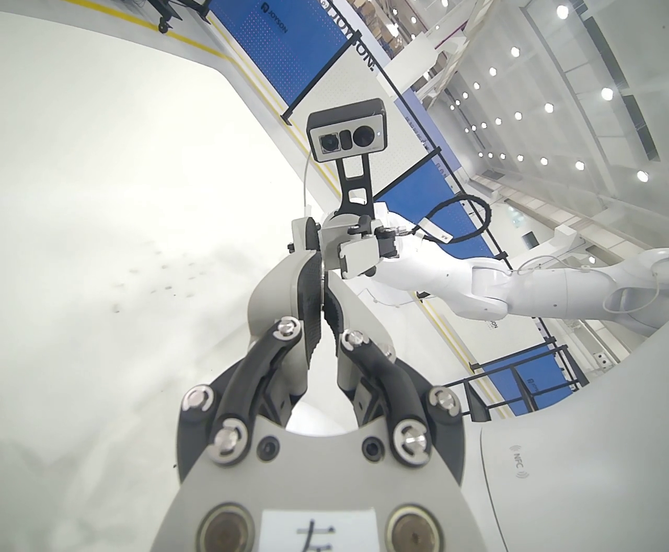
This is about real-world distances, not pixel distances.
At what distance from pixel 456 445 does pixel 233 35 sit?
382.4 centimetres

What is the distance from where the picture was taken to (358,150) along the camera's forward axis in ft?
0.71

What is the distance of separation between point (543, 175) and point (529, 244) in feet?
5.74

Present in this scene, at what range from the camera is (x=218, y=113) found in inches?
19.71

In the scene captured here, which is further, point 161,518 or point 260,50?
point 260,50

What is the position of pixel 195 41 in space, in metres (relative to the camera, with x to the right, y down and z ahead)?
(-1.198, -2.184, 2.149)

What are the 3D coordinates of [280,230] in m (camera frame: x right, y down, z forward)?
(-0.085, -0.089, 0.480)

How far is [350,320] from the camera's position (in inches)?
3.86

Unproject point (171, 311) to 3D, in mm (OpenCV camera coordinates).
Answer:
(-154, 35, 248)

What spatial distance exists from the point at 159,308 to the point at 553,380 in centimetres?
498.0

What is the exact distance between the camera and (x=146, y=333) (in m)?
0.22

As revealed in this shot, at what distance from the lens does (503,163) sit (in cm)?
652.1

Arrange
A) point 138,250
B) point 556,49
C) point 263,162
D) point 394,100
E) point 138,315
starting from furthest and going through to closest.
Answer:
point 556,49, point 394,100, point 263,162, point 138,250, point 138,315

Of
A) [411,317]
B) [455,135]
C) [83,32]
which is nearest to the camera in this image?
[83,32]

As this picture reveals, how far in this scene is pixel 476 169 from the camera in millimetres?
6759

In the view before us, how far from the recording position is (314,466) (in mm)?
57

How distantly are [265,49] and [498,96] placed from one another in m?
5.83

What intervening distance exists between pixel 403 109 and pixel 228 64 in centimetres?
188.6

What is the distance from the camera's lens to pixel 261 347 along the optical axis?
0.08 metres

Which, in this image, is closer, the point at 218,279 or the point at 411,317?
the point at 218,279

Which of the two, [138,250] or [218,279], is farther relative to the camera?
[218,279]

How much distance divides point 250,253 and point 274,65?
323.1cm

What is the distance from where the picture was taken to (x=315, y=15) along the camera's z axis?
231.6cm
